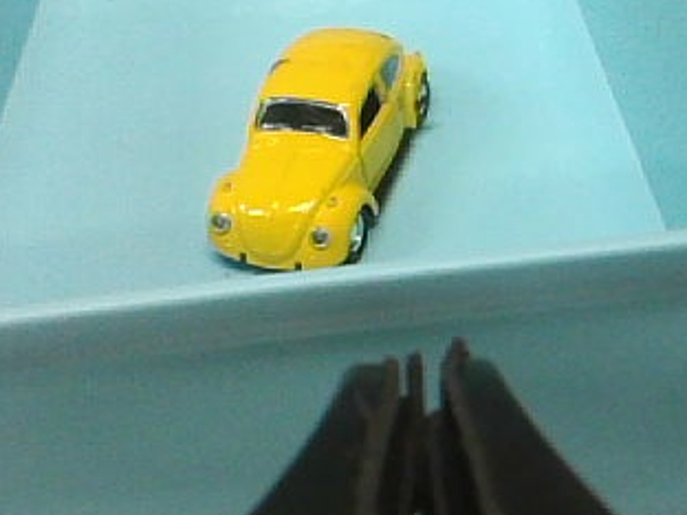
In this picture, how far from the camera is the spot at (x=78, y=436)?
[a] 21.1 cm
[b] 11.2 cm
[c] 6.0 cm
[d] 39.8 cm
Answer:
a
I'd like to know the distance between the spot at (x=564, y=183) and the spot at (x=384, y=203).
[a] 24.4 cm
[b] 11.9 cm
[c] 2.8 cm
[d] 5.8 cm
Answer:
d
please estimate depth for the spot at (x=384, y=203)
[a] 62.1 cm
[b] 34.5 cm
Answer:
b
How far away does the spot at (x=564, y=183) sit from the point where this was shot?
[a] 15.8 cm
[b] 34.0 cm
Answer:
b
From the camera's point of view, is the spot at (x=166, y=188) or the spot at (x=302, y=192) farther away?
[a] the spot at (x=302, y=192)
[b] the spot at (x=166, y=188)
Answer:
b
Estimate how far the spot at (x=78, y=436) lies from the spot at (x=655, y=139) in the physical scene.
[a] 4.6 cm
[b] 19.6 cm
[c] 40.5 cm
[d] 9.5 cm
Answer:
b
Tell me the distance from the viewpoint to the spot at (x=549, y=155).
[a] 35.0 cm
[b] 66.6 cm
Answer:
a
